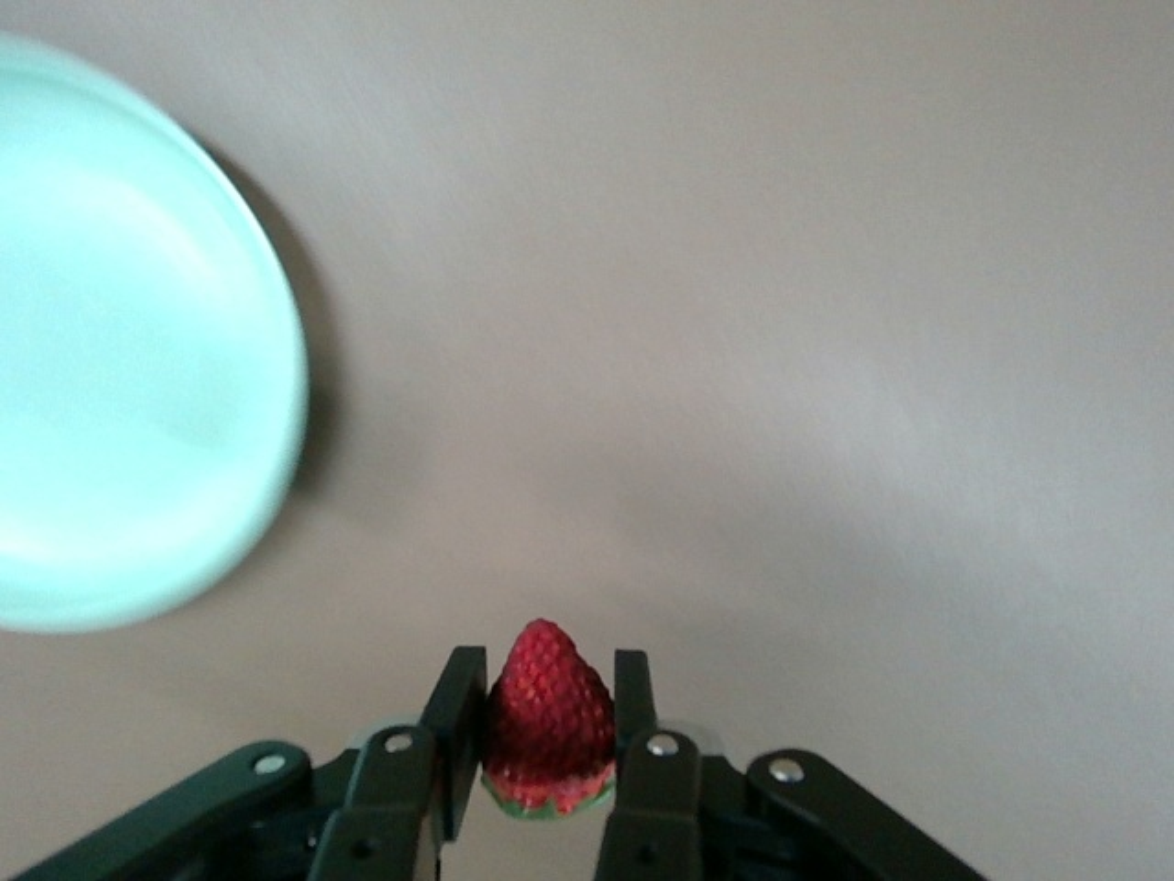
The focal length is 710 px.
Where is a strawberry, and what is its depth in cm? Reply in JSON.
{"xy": [543, 720], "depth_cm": 13.8}
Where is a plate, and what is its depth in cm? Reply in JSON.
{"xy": [129, 366], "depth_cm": 26.5}
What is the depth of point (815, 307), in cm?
27.8
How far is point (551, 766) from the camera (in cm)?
13.5
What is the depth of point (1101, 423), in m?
0.29
